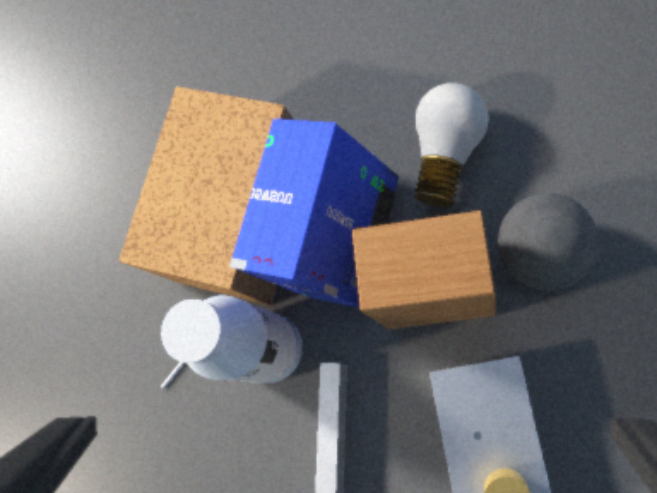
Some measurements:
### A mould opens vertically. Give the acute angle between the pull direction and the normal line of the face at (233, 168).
approximately 0°

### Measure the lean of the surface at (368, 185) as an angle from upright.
approximately 17°

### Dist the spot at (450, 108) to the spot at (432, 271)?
approximately 0.122 m

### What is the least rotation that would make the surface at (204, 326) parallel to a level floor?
approximately 0°

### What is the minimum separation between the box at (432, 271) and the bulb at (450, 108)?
approximately 0.026 m

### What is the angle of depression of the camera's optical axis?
approximately 72°

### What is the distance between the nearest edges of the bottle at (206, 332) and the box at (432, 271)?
approximately 0.057 m

